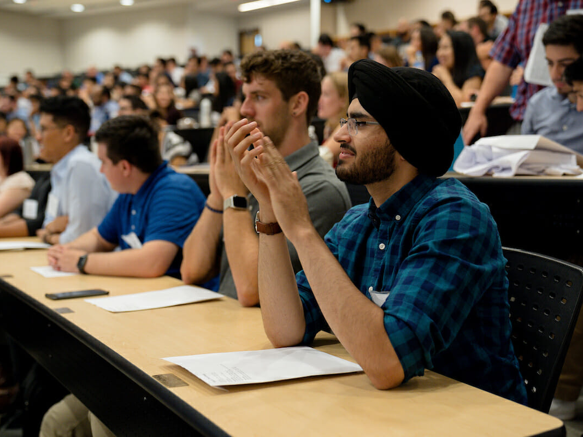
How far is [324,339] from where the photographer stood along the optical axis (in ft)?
4.29

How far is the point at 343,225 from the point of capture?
135 cm

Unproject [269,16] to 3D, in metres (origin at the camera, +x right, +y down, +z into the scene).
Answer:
(-0.62, -5.57, 15.69)

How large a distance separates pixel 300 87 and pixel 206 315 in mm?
829

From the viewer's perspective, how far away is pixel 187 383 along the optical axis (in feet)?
3.32

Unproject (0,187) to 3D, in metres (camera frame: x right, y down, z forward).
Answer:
(-1.87, -0.20, 3.62)

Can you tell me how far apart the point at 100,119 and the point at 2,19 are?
37.1 feet

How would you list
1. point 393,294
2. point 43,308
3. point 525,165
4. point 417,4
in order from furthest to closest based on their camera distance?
point 417,4 > point 525,165 > point 43,308 > point 393,294

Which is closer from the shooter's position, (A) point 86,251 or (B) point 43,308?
(B) point 43,308

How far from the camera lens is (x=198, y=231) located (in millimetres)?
1948

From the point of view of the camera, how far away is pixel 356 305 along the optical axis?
3.29 feet

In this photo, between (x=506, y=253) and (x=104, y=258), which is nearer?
(x=506, y=253)

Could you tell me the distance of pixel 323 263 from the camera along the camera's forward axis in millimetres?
1075

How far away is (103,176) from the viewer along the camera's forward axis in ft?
9.12

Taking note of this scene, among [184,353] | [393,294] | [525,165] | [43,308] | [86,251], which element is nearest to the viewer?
[393,294]

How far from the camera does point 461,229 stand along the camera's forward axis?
101 centimetres

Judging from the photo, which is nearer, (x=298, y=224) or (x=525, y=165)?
(x=298, y=224)

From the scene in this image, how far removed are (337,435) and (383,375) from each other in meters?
0.19

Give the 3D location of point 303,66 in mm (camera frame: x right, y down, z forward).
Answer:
(40, -505, 1890)

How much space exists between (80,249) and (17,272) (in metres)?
0.34

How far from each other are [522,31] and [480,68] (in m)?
1.66

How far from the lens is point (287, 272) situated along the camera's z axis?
48.1 inches

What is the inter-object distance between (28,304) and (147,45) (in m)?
16.3
